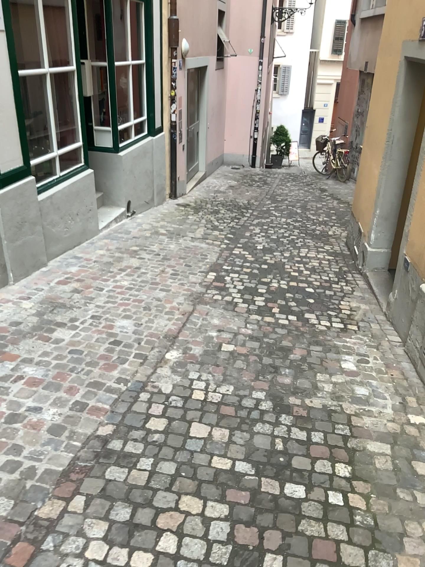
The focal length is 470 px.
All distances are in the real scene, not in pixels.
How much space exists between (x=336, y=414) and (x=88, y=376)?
4.73 feet

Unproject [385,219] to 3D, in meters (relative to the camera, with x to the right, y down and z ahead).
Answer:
(1.72, -0.57, 4.66)

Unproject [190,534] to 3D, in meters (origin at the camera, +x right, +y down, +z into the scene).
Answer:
(-0.08, 0.98, 1.79)

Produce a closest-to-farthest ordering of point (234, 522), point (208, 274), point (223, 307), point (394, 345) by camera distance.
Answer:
point (234, 522)
point (394, 345)
point (223, 307)
point (208, 274)

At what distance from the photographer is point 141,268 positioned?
176 inches

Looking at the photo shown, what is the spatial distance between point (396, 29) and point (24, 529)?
14.9ft

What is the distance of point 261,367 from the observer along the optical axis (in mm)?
3043

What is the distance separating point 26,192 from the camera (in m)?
3.95

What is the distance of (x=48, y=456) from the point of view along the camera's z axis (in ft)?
7.09

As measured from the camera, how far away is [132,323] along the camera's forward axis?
348 centimetres

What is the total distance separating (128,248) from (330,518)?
11.5 feet

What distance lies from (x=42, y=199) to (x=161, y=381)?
7.68 feet

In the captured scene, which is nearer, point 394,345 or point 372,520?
point 372,520

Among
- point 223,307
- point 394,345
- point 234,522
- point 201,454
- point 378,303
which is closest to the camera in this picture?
point 234,522

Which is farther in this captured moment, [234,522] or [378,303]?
[378,303]

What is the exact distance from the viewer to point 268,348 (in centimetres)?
330

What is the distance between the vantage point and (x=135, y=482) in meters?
2.05

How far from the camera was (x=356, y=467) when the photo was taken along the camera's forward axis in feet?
7.29

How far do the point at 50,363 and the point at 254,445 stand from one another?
4.40 ft

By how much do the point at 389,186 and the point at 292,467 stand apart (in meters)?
3.20

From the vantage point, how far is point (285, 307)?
3.94 m

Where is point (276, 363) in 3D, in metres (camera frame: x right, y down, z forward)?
(0.43, 0.57, 3.11)
